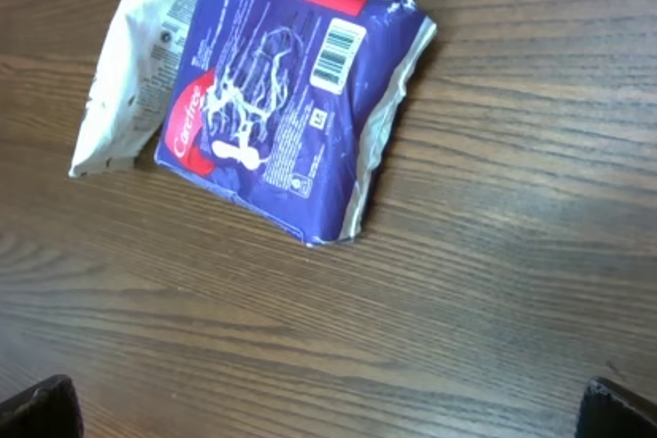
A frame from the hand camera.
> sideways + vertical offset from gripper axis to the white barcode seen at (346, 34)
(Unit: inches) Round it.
Adjust 0 inches to the right and 2 inches up.
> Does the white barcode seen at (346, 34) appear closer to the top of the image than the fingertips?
Yes.
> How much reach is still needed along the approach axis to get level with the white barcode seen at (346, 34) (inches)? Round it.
7 inches or so.
